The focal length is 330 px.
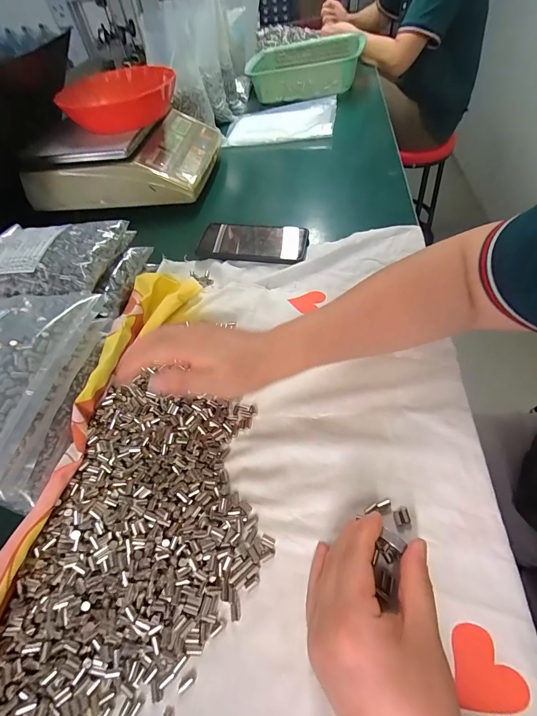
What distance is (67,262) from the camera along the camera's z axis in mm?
371

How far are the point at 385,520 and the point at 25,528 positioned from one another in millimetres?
280

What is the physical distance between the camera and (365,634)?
0.173 meters

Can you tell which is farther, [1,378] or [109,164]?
[109,164]

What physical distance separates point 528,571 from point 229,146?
91.6cm

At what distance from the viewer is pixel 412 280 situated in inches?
11.23

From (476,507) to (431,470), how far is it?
0.039 m

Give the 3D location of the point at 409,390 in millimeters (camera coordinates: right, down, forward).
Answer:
(140, 32, 329)

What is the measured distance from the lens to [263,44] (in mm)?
1215

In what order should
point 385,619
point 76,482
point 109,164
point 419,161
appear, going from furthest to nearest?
point 419,161 > point 109,164 > point 76,482 > point 385,619

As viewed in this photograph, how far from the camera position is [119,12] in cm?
112.6

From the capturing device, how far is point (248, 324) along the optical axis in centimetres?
42.0

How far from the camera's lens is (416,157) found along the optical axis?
49.40 inches

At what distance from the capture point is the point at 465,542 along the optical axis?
0.247 m

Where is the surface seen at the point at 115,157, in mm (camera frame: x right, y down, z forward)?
(-251, -329, 543)

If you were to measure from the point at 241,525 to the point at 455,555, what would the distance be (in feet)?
0.533

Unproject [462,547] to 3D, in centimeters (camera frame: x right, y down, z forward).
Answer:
(14.4, 14.0, 24.5)

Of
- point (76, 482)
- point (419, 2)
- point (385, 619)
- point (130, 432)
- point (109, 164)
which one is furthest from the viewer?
point (419, 2)

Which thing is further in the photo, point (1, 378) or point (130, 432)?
point (130, 432)

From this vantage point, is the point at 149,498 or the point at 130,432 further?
the point at 130,432

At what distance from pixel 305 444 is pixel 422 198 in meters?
1.690

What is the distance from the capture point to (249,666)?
22.2cm

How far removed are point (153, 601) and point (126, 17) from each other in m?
1.658
